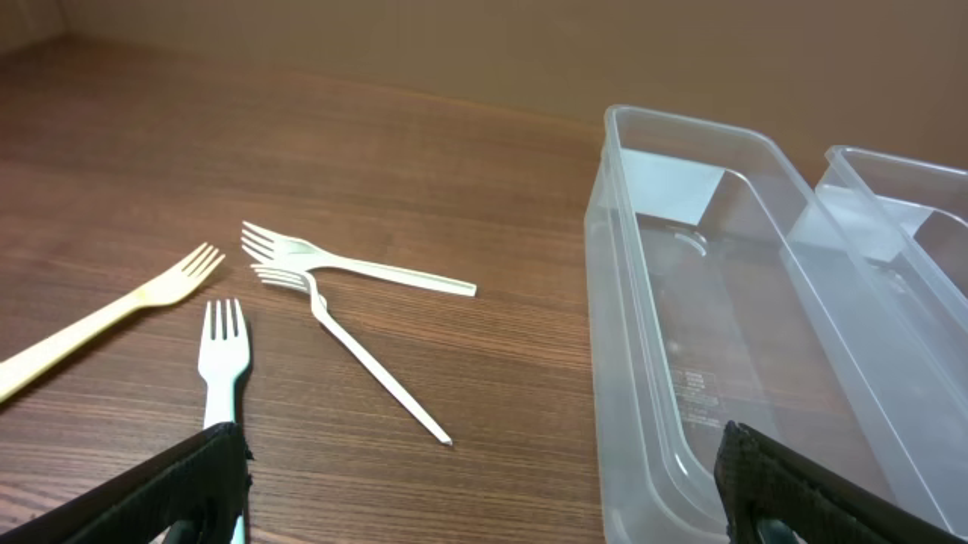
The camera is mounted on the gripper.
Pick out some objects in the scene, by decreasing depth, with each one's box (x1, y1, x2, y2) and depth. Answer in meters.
clear plastic bin: [815, 147, 968, 535]; 0.409 m
clear plastic bin: [585, 106, 951, 544]; 0.386 m
white plastic fork: [242, 221, 476, 296]; 0.348 m
white plastic fork: [253, 264, 452, 446]; 0.325 m
beige fork: [0, 243, 224, 402]; 0.307 m
white plastic fork: [198, 299, 251, 544]; 0.271 m

